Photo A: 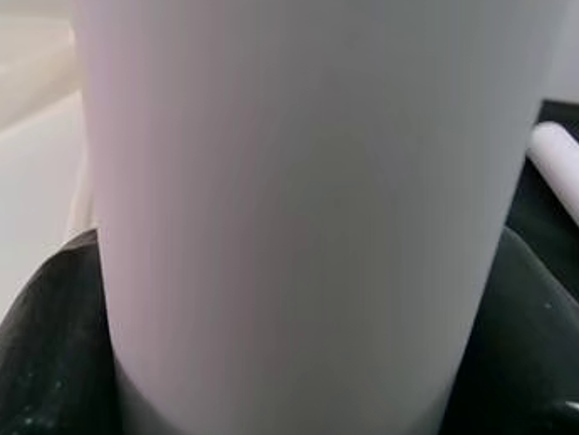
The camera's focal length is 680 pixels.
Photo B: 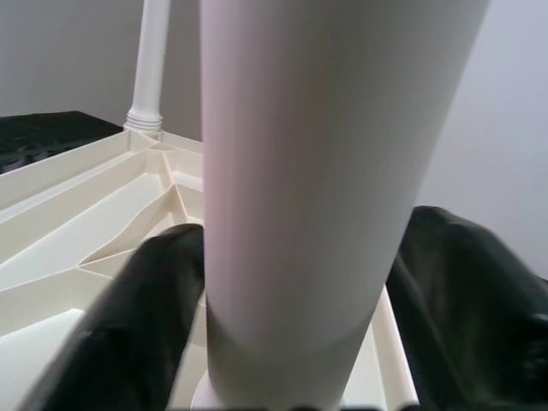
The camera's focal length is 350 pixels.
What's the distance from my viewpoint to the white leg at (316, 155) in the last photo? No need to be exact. 5 cm
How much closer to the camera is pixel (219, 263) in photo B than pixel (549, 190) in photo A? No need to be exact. 29 cm
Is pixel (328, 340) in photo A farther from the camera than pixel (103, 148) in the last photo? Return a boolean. false
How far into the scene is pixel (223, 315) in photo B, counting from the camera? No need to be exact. 7 cm
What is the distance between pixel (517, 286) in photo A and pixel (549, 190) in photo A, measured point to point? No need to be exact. 31 cm
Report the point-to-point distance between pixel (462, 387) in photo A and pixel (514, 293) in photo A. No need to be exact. 1 cm
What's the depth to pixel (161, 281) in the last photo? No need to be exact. 6 cm
